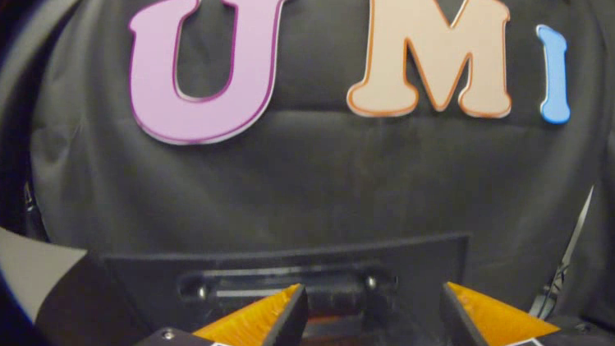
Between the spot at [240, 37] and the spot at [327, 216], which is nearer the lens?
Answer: spot at [240, 37]
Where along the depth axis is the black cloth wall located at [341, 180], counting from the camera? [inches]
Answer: 16.3
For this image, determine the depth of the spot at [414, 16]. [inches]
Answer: 13.4
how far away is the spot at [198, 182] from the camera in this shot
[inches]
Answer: 16.0
